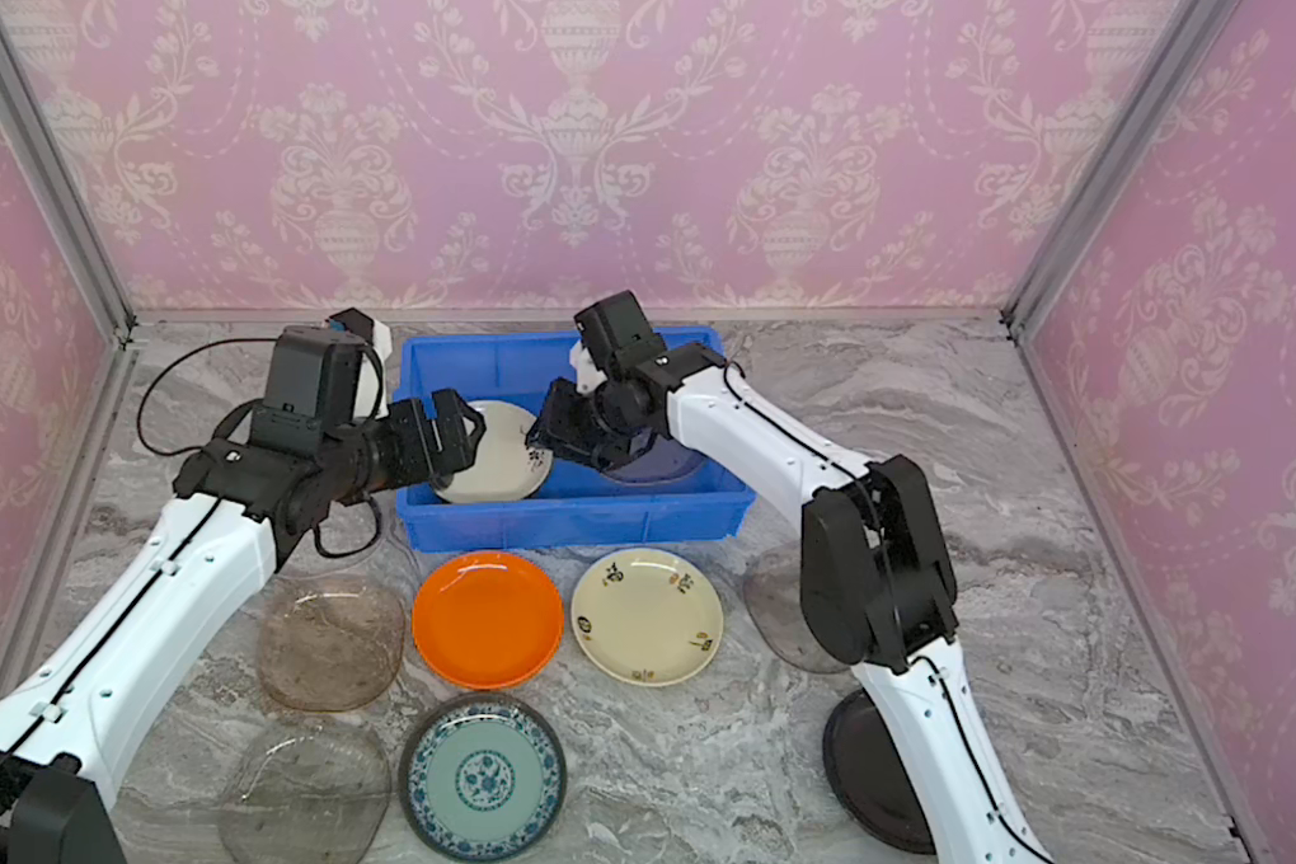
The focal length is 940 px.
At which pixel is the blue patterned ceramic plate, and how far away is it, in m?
(483, 779), 0.858 m
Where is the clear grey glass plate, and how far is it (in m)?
(297, 804), 0.848 m
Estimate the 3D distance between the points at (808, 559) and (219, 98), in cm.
78.8
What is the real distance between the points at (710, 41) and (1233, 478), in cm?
67.4
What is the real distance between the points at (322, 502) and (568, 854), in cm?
42.1
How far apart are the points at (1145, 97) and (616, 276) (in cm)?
60.2
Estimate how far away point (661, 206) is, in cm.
113.8
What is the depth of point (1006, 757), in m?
0.870
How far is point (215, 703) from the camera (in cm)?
91.2
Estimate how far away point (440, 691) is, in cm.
91.6
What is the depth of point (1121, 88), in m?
1.016
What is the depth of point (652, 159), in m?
1.083
